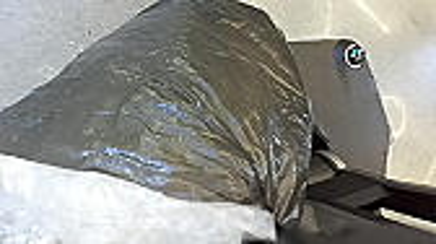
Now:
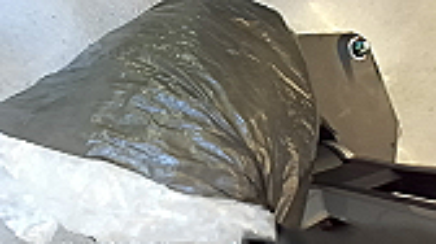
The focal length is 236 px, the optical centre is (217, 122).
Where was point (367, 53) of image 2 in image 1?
[362, 61]
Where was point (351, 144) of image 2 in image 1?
[343, 153]
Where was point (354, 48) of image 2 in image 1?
[349, 55]
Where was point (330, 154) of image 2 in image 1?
[323, 164]
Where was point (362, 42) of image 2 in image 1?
[357, 50]
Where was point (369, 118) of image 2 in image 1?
[362, 127]
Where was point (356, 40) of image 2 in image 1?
[352, 48]
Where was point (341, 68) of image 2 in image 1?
[336, 76]
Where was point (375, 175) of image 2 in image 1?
[365, 191]
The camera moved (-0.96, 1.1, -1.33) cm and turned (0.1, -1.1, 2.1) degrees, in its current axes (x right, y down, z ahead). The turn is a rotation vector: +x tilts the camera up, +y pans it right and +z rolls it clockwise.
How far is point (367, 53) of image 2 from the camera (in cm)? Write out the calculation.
Match in image 1: (362, 61)
Lens distortion: small
Corrected for the turn = (362, 61) rotated by (-0.1, 1.1, -2.1) degrees = (366, 55)
Disparity in y = 55 - 53 = 2 px, too small to triangulate
Estimated depth ≈ 56.9 cm
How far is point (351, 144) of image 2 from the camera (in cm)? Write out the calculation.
Match in image 1: (343, 153)
Lens distortion: small
Corrected for the turn = (343, 153) rotated by (-0.1, 1.1, -2.1) degrees = (350, 149)
Disparity in y = 149 - 144 = 5 px, too small to triangulate
Estimated depth ≈ 53.0 cm
